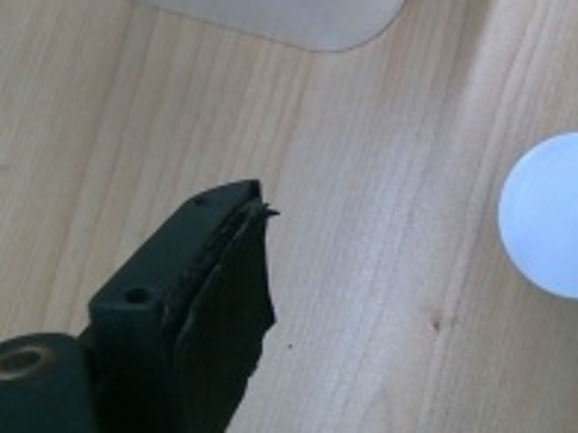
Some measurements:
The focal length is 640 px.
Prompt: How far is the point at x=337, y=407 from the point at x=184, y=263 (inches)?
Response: ~6.0 in

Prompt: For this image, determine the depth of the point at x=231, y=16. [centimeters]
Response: ~21.3 cm

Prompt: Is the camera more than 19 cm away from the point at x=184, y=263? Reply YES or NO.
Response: NO

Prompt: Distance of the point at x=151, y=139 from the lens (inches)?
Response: ~9.6 in

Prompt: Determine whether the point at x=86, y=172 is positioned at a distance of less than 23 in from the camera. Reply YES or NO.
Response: YES

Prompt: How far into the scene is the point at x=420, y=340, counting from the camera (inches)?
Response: ~8.1 in

